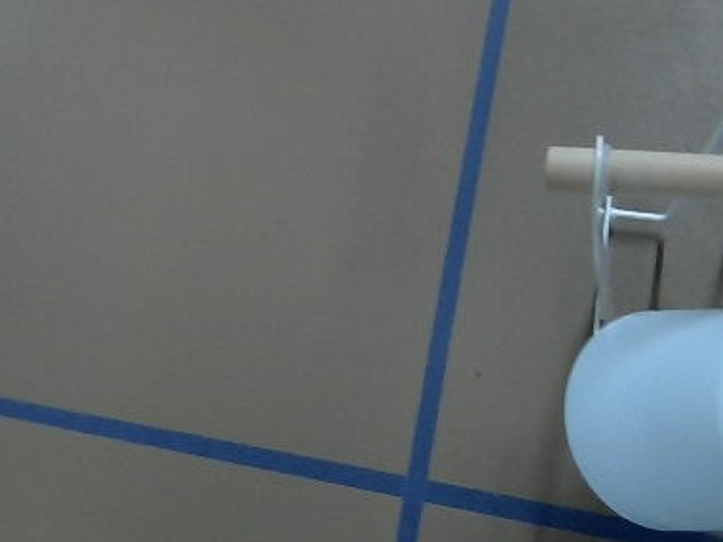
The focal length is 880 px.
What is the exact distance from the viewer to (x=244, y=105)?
19.32 inches

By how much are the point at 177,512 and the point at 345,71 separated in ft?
0.806

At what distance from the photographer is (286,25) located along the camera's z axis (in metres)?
0.497

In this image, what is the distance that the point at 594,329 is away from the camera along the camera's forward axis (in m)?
0.400

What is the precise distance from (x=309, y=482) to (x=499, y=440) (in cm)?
9.3

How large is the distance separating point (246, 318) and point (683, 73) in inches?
9.89

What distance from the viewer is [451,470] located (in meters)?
0.408

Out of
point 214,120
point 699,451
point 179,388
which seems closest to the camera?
point 699,451

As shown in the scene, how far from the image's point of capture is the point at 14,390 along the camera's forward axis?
0.483m

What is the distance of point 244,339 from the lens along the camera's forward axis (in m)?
0.454

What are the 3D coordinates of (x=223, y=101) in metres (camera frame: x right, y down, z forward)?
(-0.078, -0.096, 0.495)

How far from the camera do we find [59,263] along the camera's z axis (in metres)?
0.497

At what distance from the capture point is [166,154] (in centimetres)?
49.7

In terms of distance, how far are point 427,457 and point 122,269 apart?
0.197 meters

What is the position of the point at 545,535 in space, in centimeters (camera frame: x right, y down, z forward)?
(8.1, 11.6, 39.0)

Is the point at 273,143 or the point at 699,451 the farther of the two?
the point at 273,143

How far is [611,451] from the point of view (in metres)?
0.286

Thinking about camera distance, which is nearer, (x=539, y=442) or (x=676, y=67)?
(x=539, y=442)

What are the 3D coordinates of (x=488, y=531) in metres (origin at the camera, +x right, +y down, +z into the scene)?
(0.057, 0.116, 0.397)

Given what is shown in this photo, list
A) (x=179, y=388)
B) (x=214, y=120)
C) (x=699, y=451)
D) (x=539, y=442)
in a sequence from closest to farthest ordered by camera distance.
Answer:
(x=699, y=451) < (x=539, y=442) < (x=179, y=388) < (x=214, y=120)

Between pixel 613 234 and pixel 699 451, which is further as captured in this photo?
pixel 613 234

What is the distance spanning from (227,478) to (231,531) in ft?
0.082

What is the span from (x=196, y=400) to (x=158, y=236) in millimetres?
94
